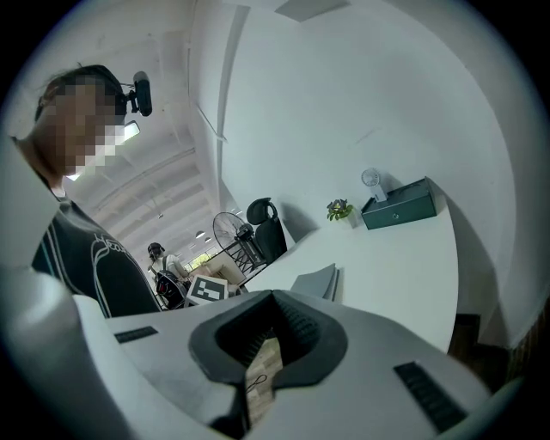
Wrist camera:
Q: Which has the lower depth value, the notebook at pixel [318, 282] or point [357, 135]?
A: Comparing the notebook at pixel [318, 282] and point [357, 135], the smaller distance from the camera belongs to the notebook at pixel [318, 282].
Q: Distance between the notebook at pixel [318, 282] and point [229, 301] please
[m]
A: A string stretched from the notebook at pixel [318, 282] to point [229, 301] would measure 0.307 metres.
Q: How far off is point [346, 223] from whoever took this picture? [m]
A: As far as I can tell, point [346, 223] is 0.522 metres from the camera.
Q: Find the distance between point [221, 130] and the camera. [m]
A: The z-distance from the camera to point [221, 130] is 1.200 metres.
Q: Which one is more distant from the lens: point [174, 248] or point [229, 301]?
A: Of point [174, 248] and point [229, 301], the one with the larger depth is point [174, 248].
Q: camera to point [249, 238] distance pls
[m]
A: The z-distance from the camera to point [249, 238] is 1.587 metres.
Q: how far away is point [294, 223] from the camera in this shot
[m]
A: From the viewpoint of this photo, point [294, 223] is 1.081 metres away.
